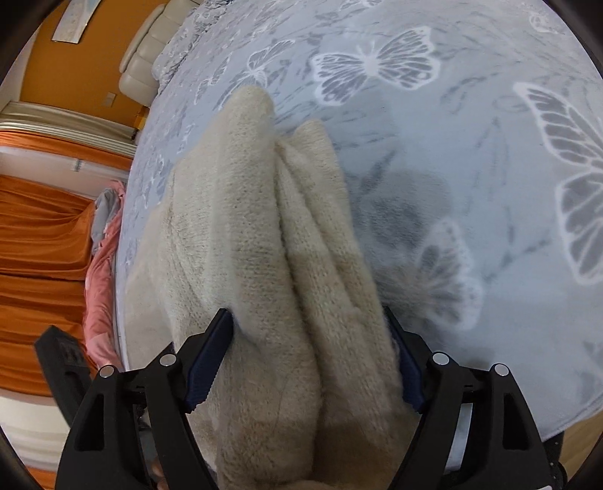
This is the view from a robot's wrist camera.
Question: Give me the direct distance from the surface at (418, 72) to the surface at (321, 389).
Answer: 19.3 centimeters

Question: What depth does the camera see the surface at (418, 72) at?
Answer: 10.4 centimeters

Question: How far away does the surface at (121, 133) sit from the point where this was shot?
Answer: 155.6 centimeters

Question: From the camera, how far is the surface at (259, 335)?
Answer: 9.8 centimeters

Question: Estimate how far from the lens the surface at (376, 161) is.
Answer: 12.0 centimeters

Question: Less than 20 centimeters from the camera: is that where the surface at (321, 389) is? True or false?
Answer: true

